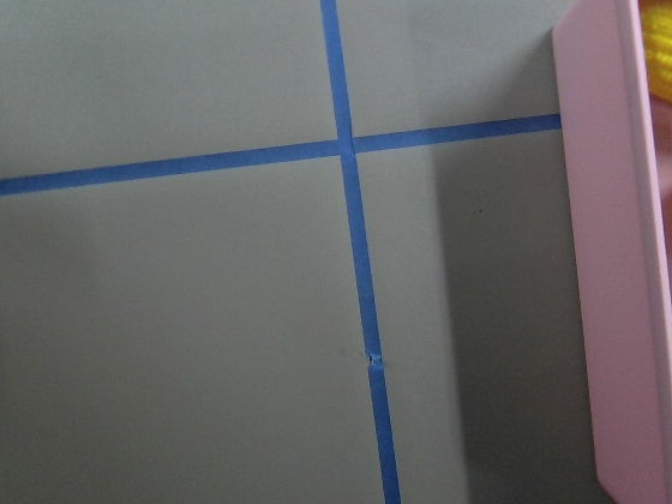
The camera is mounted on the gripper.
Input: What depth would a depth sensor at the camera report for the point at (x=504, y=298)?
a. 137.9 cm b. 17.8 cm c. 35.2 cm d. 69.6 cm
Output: c
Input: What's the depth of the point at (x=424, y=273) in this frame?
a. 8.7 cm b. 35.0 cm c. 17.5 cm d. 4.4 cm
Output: b
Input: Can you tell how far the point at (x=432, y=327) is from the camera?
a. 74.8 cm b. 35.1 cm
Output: b
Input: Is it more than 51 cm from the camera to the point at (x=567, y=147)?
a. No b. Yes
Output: a
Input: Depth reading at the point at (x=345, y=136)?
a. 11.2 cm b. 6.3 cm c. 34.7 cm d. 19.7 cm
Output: c
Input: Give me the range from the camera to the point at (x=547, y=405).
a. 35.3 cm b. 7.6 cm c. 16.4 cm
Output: a
